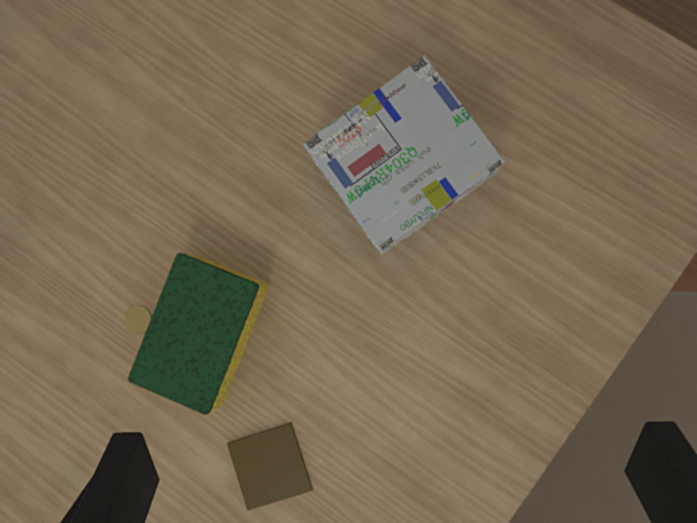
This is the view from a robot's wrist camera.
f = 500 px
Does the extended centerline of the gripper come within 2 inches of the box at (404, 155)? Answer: Yes.
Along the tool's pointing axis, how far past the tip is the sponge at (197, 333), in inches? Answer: 7.8 inches.
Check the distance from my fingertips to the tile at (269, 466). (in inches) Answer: 11.4 inches.
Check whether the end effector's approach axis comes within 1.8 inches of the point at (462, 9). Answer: No.
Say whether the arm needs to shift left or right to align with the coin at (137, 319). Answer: Left.
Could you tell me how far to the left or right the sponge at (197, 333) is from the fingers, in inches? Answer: 4.4 inches left.
